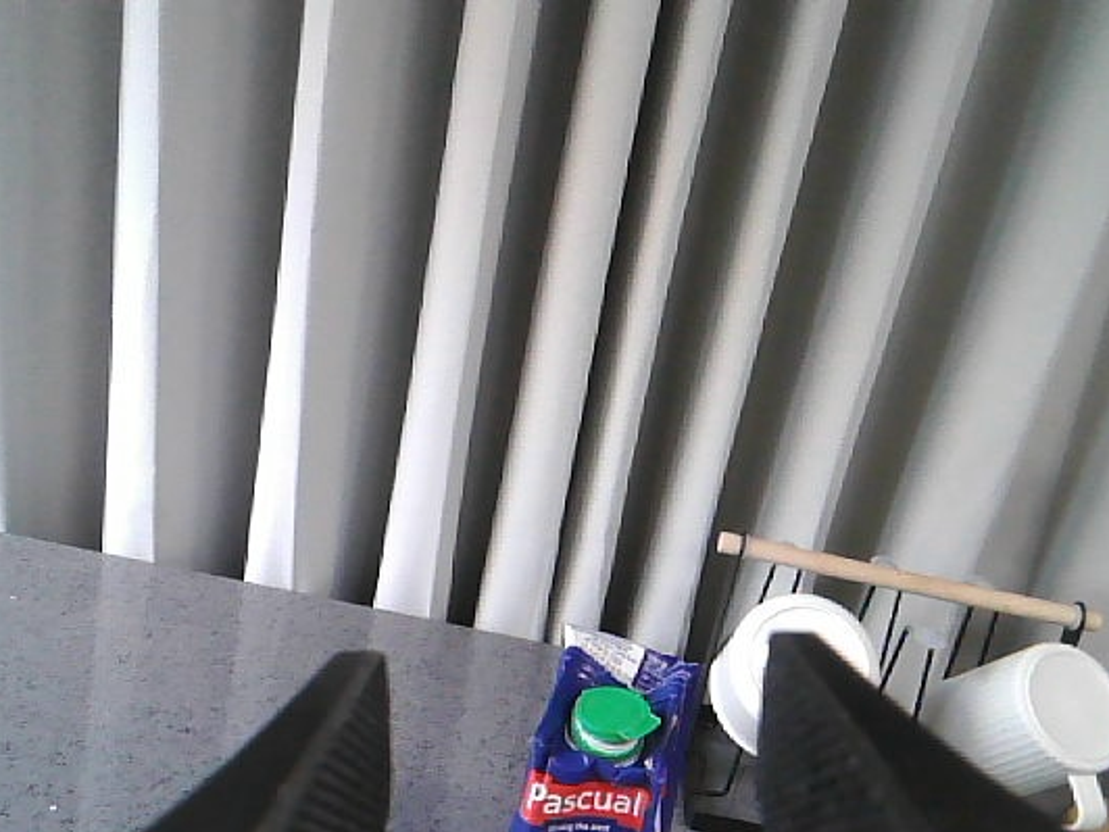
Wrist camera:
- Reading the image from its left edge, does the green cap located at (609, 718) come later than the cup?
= no
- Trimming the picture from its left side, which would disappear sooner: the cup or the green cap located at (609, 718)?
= the green cap
